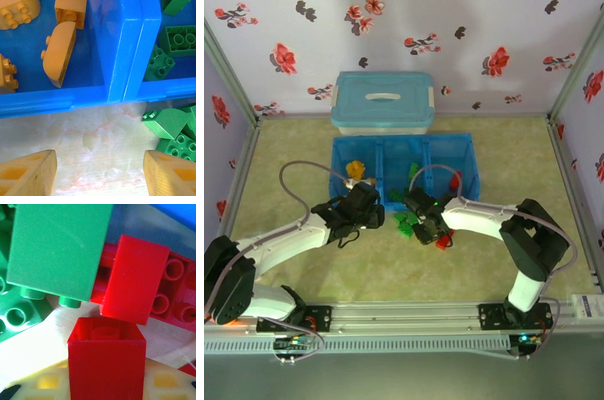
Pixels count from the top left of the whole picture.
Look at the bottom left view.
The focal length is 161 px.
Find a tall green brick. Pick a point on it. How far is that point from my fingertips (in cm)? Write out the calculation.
Where the fingertips would meet: pixel (105, 365), depth ≈ 9.3 cm
Tall green brick: pixel (58, 249), depth ≈ 5.7 cm
Forward = object depth - fingertip depth = 5.7 - 9.3 = -3.6 cm
Right of the fingertips ≈ -1.7 cm
Down from the fingertips ≈ -5.5 cm
Total distance = √(forward² + right² + down²) = √((-3.6)² + (-1.7)² + (-5.5)²) = 6.8 cm
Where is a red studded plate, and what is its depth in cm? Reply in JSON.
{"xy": [194, 306], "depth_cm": 7.3}
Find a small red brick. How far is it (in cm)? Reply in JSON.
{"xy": [105, 360], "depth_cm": 6.1}
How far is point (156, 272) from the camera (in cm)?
6.1
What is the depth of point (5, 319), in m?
0.069
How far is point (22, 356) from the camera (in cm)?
9.9
